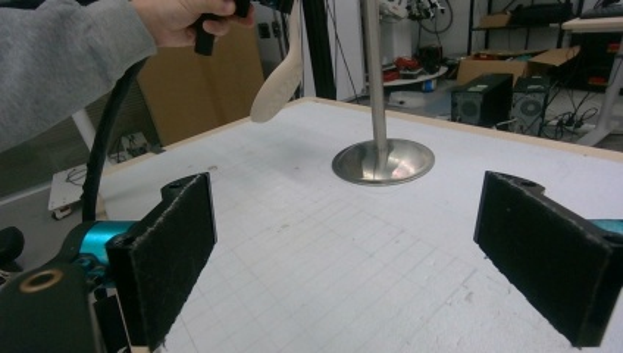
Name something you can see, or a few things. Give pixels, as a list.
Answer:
- spoon bowl (275, 88)

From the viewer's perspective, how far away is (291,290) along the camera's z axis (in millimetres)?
283

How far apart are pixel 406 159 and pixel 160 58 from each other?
6.434 ft

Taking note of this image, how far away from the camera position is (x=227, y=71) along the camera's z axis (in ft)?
7.028

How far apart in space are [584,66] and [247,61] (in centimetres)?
236.5

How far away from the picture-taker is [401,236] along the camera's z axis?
1.059ft

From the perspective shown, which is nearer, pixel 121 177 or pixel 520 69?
pixel 121 177

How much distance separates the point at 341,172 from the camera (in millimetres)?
452

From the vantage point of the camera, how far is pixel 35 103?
330mm

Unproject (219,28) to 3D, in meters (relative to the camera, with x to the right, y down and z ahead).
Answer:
(-0.115, -0.184, 0.397)

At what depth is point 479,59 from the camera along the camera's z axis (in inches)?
100.52

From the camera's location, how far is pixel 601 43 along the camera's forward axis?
7.007ft

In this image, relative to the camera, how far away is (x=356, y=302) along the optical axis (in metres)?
0.261

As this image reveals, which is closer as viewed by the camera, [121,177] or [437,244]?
[437,244]

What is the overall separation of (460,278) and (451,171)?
0.188 metres

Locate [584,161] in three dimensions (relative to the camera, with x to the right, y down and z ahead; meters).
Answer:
(0.334, -0.018, 0.388)

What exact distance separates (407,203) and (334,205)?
86mm
